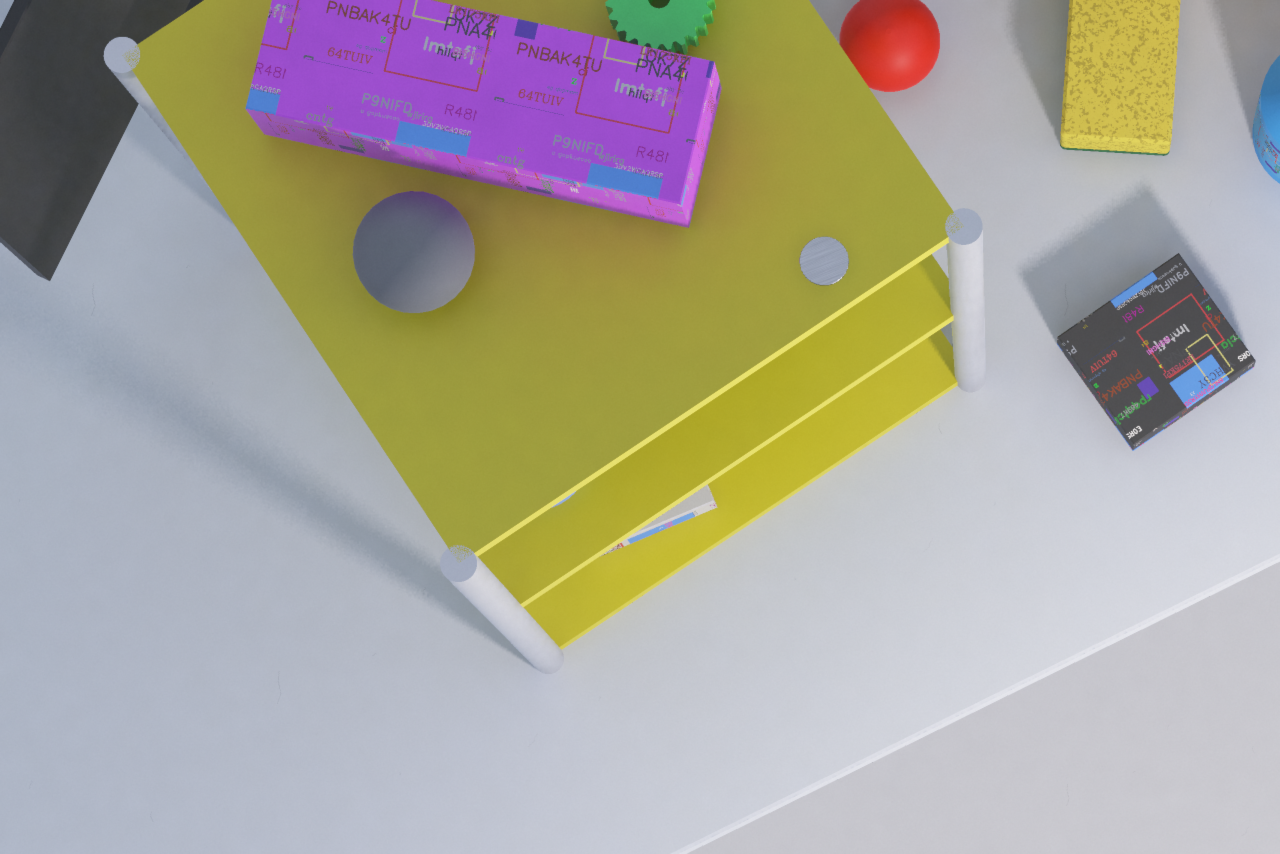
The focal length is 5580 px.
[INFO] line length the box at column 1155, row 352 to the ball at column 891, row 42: 0.7 feet.
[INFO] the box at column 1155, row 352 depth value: 10.1 feet.
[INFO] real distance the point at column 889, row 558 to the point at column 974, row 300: 1.2 feet.
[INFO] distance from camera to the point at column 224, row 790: 10.3 feet.
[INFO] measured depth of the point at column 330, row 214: 8.6 feet.
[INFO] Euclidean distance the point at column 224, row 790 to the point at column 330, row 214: 1.9 feet.
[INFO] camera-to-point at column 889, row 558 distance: 10.2 feet.
